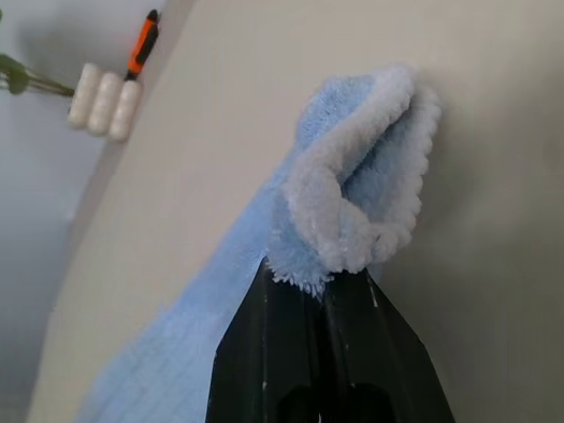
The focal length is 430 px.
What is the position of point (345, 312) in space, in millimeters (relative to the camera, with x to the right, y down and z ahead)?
(10, 16, 65)

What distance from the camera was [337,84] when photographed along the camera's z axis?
115 mm

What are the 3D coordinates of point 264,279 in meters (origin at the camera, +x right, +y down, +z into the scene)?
(-0.003, 0.012, 0.071)

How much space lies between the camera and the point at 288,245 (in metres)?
0.072

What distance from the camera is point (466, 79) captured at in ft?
0.363

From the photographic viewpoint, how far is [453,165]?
10.4 centimetres

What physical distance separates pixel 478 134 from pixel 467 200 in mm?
17

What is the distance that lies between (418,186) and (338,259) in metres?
0.041

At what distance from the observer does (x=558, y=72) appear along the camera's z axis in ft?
0.315

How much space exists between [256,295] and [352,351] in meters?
0.018

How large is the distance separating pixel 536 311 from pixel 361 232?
4.2cm

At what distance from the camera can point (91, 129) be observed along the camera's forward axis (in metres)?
0.569

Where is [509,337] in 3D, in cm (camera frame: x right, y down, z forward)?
(4.7, 2.6, 8.7)

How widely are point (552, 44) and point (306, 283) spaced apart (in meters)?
0.081

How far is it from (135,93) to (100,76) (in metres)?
0.050

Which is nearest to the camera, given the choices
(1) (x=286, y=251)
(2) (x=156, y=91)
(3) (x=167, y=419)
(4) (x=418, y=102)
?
(1) (x=286, y=251)

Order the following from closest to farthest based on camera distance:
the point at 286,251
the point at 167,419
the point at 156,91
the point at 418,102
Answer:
1. the point at 286,251
2. the point at 418,102
3. the point at 167,419
4. the point at 156,91

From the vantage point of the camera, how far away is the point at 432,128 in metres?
0.105

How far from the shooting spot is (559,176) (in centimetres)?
8.9

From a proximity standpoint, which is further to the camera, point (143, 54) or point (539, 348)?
point (143, 54)

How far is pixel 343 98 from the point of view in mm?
113

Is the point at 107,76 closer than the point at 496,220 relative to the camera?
No

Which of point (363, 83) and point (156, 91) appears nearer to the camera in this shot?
point (363, 83)
